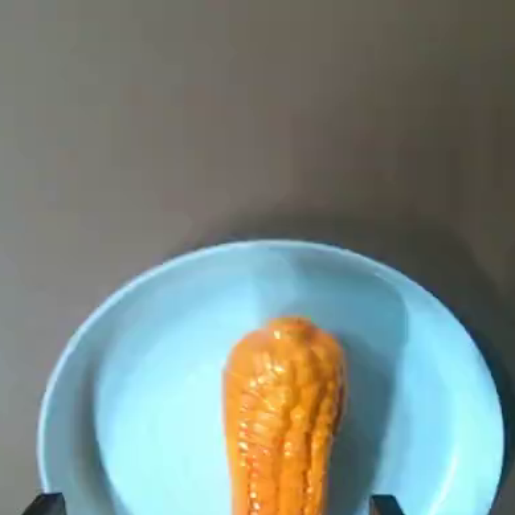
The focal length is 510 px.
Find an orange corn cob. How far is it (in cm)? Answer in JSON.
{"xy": [283, 376], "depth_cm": 16.1}
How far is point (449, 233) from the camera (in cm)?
19.1
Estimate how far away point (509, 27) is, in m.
0.17
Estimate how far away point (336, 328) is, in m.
0.20
